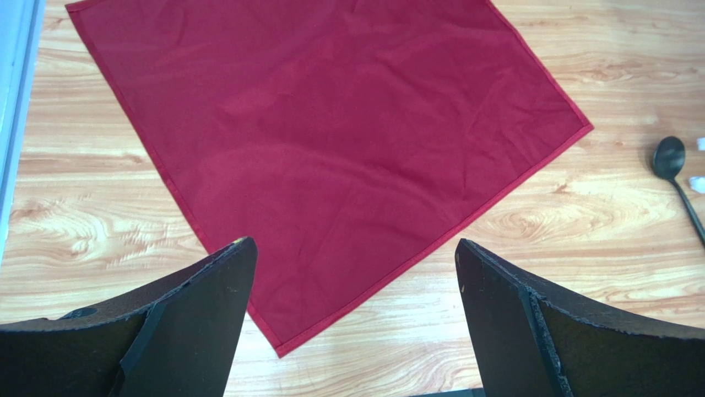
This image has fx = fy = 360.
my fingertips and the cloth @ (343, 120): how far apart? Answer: 11.4 inches.
